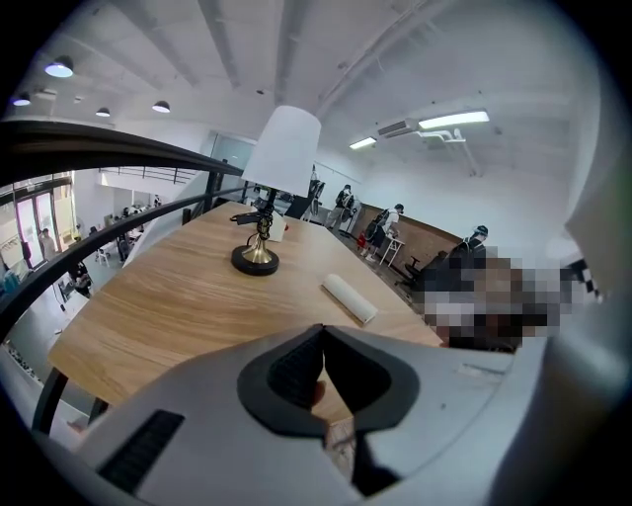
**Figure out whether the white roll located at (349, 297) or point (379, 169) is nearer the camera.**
That would be the white roll located at (349, 297).

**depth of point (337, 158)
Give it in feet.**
I'd estimate 15.7 ft.

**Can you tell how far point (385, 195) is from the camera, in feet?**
The depth is 14.0 ft.

